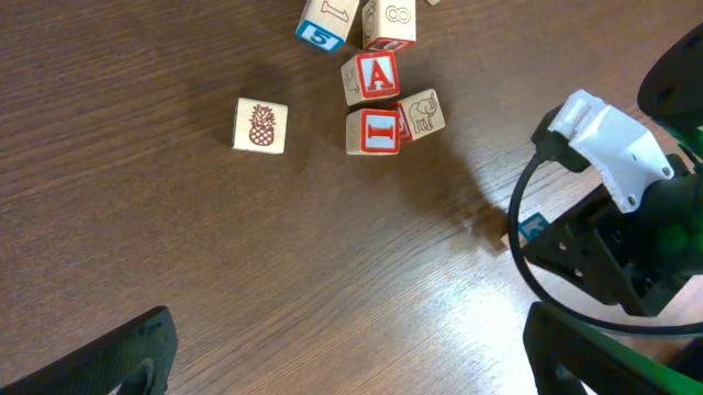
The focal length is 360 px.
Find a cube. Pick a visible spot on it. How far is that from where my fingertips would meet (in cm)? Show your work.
Where the fingertips would meet: pixel (348, 324), depth ≈ 9.5 cm
Cube: pixel (259, 115), depth ≈ 22.1 cm
Ahead = object depth - fingertip depth = 22.1 - 9.5 = 12.6 cm
Right of the fingertips ≈ -5.7 cm
Down from the fingertips ≈ -8.5 cm
Total distance = √(ahead² + right² + down²) = √(12.6² + (-5.7)² + (-8.5)²) = 16.2 cm
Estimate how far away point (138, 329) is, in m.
0.080
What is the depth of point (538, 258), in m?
0.289
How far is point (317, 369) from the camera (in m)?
0.277
